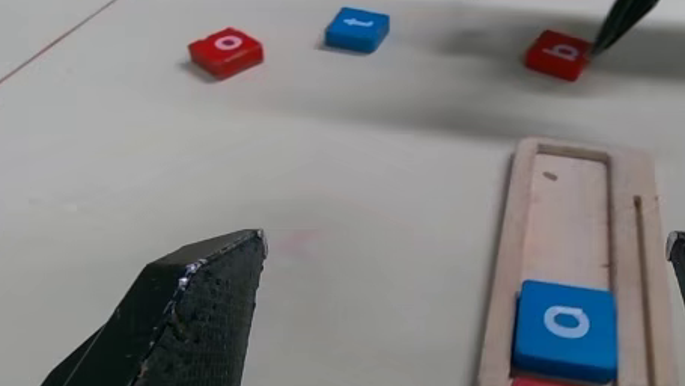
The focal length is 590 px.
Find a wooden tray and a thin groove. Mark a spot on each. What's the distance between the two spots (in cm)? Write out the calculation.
Wooden tray: at (583, 225), depth: about 24.6 cm
Thin groove: at (640, 214), depth: about 25.0 cm
Gap in the image plane: about 2.6 cm
Depth gap = 25.0 - 24.6 = 0.4 cm
Straight-line distance = sqrt(gap in the image plane^2 + depth gap^2) = sqrt(2.6^2 + 0.4^2) = 2.6 cm
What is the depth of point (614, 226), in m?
0.244
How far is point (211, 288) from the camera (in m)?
0.079
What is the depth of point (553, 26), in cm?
38.2
